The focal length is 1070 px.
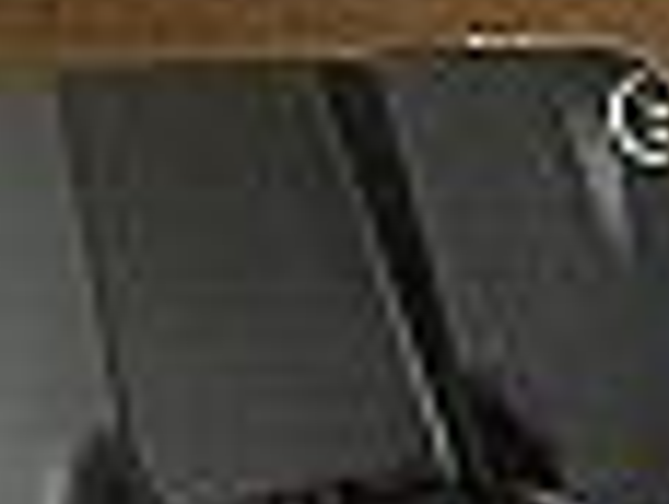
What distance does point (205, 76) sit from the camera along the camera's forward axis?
1.954 feet

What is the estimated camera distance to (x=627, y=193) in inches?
26.47

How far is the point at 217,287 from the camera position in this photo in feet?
1.81

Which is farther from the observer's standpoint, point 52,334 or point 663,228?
point 663,228

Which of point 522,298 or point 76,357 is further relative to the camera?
point 522,298

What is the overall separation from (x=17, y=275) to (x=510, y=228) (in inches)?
11.08

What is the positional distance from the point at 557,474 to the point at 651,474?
0.229 feet

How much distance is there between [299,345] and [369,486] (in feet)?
0.25

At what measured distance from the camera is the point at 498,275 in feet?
1.99

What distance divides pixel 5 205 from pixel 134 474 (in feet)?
0.44

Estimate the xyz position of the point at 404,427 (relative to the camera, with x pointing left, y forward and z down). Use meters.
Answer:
(-0.033, 0.581, 0.091)

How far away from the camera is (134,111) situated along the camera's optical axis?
56.4cm

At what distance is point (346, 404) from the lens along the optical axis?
56.8 centimetres

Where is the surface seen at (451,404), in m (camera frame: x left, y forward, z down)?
(-0.057, 0.580, 0.078)

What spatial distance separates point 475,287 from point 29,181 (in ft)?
0.81

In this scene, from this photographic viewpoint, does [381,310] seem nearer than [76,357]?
No

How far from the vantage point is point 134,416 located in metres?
0.51

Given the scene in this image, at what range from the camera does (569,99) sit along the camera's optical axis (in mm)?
667

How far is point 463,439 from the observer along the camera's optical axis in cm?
57.5

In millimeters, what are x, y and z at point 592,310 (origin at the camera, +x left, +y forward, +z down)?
(-138, 637, 31)

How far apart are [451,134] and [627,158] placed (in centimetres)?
12.2
